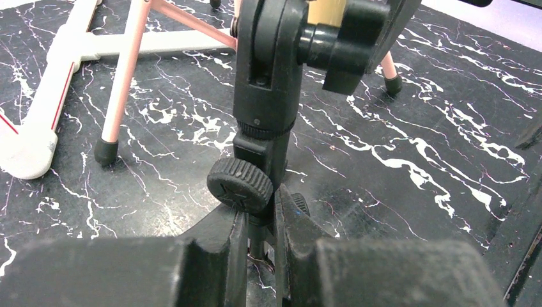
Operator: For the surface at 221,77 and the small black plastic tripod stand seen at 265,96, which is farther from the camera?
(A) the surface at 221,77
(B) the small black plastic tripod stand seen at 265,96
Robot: (A) the surface at 221,77
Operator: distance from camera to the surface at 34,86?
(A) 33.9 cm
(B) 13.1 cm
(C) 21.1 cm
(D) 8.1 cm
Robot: (A) 33.9 cm
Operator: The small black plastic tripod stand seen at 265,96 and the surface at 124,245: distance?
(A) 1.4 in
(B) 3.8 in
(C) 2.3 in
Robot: (C) 2.3 in
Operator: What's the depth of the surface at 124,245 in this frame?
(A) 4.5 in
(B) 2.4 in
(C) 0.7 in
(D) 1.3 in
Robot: (D) 1.3 in
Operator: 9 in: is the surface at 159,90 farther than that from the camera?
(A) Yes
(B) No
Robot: (A) Yes
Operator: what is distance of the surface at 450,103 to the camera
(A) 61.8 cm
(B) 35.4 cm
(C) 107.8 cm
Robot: (B) 35.4 cm
